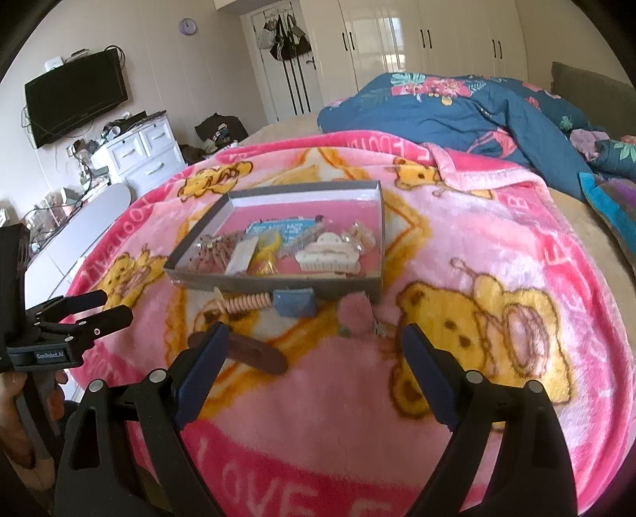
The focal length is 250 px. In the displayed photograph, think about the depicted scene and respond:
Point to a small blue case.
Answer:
(295,303)

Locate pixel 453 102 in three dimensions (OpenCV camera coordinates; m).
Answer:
(0.322, -0.375, 0.416)

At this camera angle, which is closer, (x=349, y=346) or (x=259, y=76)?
(x=349, y=346)

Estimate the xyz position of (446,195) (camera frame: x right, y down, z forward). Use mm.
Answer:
(225, -114, 367)

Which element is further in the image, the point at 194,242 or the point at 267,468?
the point at 194,242

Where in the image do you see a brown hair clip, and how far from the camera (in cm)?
[254,352], 21.6 cm

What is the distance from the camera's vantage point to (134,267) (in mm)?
399

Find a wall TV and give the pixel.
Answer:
(76, 100)

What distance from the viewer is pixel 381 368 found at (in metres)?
0.195

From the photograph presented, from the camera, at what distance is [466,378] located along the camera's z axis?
0.067 metres

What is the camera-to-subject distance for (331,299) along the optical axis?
0.880 feet

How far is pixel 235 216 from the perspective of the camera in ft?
1.486

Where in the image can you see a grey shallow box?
(278, 280)

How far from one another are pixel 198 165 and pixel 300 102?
9.250ft

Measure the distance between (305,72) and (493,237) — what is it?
10.670 ft

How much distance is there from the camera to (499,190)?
0.364 m

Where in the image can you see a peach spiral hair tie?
(247, 303)

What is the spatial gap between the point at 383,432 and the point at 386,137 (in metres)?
0.549

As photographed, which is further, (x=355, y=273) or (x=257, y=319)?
(x=355, y=273)

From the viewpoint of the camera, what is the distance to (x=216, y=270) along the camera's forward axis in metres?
0.320

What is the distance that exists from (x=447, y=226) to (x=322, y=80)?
8.460 feet

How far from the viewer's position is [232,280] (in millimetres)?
277
